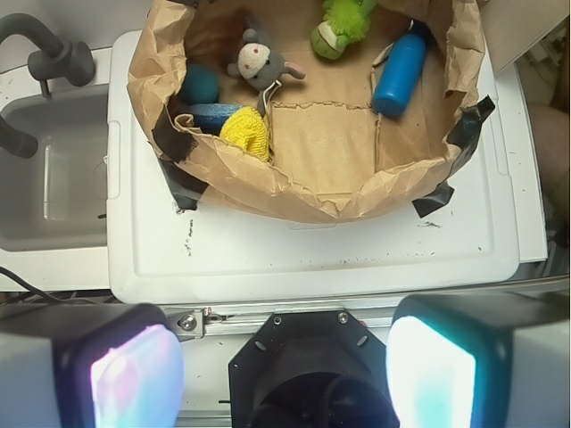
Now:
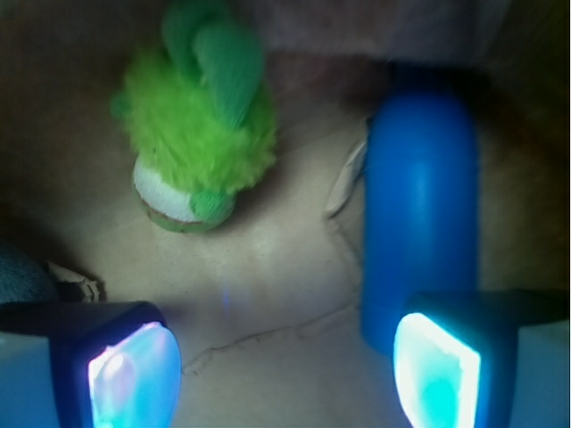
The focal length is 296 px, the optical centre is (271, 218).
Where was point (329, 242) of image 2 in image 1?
[369, 81]
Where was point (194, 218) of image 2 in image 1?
[335, 43]
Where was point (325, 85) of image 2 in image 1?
[386, 29]
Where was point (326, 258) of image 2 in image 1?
[366, 86]
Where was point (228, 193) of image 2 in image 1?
[351, 37]
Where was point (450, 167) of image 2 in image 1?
[416, 54]
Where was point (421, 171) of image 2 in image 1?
[407, 53]
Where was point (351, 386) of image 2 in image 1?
[359, 131]
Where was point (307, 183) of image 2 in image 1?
[368, 60]
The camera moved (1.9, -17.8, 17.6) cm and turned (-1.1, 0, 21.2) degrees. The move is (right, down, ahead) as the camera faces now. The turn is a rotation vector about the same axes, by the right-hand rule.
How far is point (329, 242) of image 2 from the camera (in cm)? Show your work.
In image 1: (369, 81)
Lens distortion: small
Without the rotation = (369, 81) rotated by (1.1, 0, -21.2) degrees = (312, 48)
Disparity in y = 48 - 242 = -194 px
Pixels from centre = 48 - 218 = -170 px
Depth = (focal length * move down - pixels from centre * move ahead) / disparity = (296 * (-17.8) - (-170) * 17.6) / (-194) = (-5268.8 - (-2992)) / (-194) = -2276.8 / (-194) = 11.7 cm
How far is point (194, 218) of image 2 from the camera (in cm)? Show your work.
In image 1: (335, 43)
Lens distortion: small
Without the rotation = (335, 43) rotated by (1.1, 0, -21.2) degrees = (266, 24)
Disparity in y = 24 - 218 = -194 px
Pixels from centre = 24 - 218 = -194 px
Depth = (focal length * move down - pixels from centre * move ahead) / disparity = (296 * (-17.8) - (-194) * 17.6) / (-194) = (-5268.8 - (-3414.4)) / (-194) = -1854.4 / (-194) = 9.6 cm
